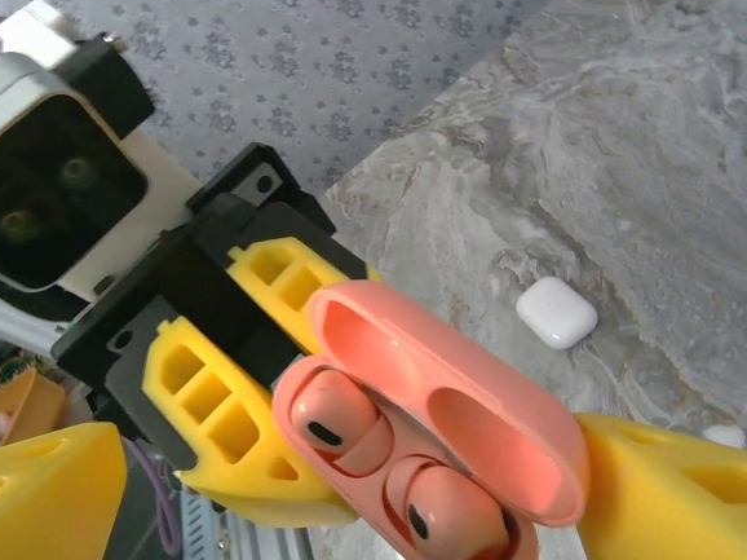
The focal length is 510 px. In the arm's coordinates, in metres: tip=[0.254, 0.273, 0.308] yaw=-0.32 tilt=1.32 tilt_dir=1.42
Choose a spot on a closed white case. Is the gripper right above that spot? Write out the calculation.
Closed white case: at (556, 312)
Where the gripper would land: (340, 441)
Error right in the picture ≈ 0.025 m
Error up in the picture ≈ 0.205 m
Picture right, in the arm's axes = (cos(yaw), sin(yaw)) = (cos(-0.32), sin(-0.32)) = (0.949, -0.315)
Picture up, in the arm's axes = (-sin(yaw), cos(yaw)) = (0.315, 0.949)
Move = error right * picture right + error up * picture up = 0.025 * (0.949, -0.315) + 0.205 * (0.315, 0.949) = (0.088, 0.187) m
Goal = tip + move = (0.254, 0.273) + (0.088, 0.187) = (0.342, 0.460) m
Distance to move = sqrt(0.088^2 + 0.187^2) = 0.207 m
Lined up (within 0.02 m)? 0.207 >= 0.02, so no
